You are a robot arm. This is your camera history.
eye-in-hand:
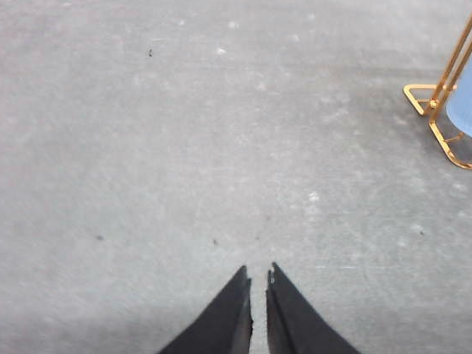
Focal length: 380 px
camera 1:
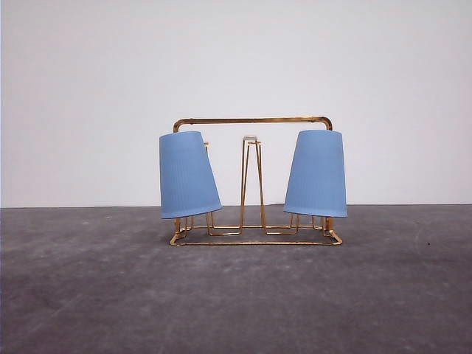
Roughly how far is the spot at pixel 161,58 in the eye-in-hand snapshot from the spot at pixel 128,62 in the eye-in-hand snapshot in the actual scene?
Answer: Around 1.4 in
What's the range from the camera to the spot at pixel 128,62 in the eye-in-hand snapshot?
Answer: Around 16.3 in
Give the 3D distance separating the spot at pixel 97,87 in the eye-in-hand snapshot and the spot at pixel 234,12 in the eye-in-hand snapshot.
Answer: Around 9.7 in
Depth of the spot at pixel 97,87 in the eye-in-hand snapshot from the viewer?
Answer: Around 14.9 in
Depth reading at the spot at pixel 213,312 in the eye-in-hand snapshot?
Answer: Around 3.7 in
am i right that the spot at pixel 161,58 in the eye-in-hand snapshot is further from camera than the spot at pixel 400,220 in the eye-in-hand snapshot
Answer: Yes
